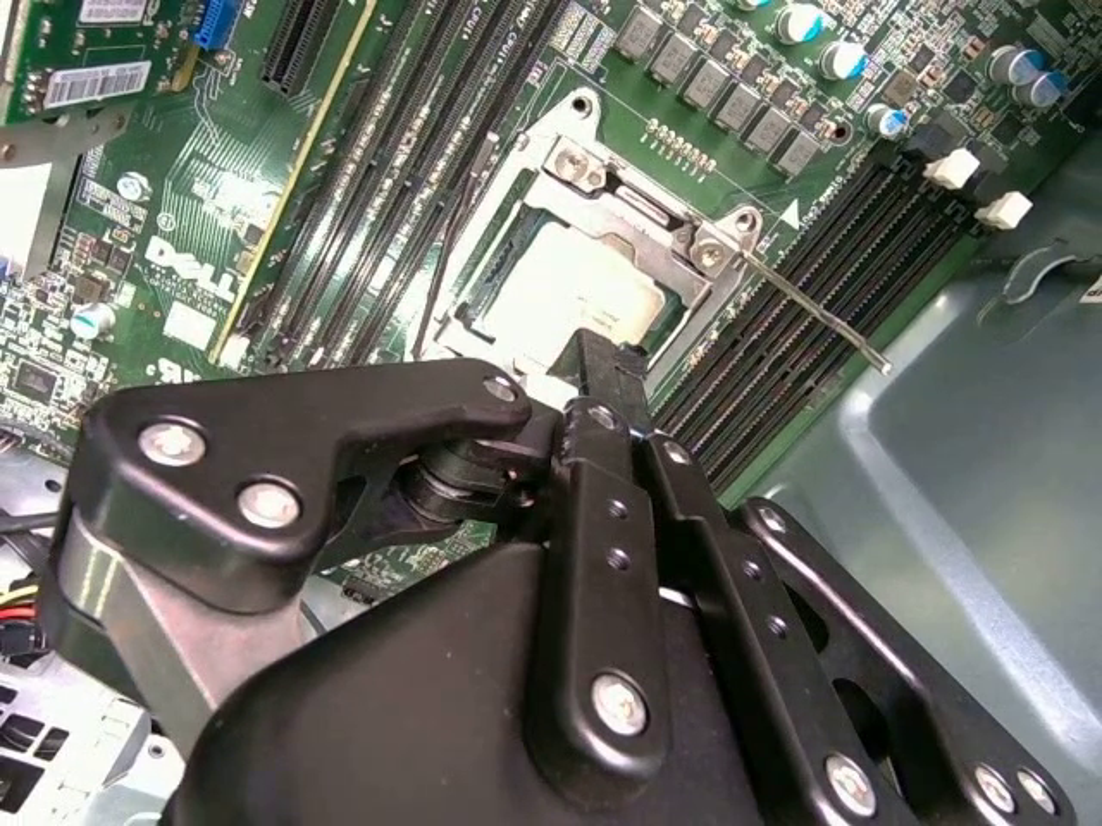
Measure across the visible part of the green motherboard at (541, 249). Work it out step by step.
Actual size ≈ 26.6 cm
Opposite edges: (54, 249), (977, 249)
Apparent size = 977 - 54 = 923 px
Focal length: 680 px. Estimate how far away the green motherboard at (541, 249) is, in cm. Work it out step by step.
Distance = focal length * actual size / apparent size = 680 * 26.6 / 923 = 19.6 cm
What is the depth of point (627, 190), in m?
0.184
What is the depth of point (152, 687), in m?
0.065
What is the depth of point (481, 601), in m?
0.077
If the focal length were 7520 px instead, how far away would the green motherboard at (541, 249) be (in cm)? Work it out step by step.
Distance = focal length * actual size / apparent size = 7520 * 26.6 / 923 = 216.7 cm
